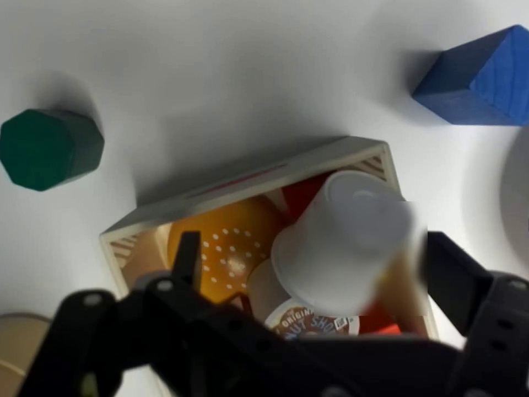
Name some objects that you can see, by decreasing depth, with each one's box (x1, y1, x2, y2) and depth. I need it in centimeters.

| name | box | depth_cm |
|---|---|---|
| orange ball | [168, 196, 285, 303] | 21.3 |
| open box | [100, 137, 437, 339] | 20.6 |
| tan cup | [247, 259, 359, 339] | 18.9 |
| white cup | [271, 170, 413, 316] | 14.5 |

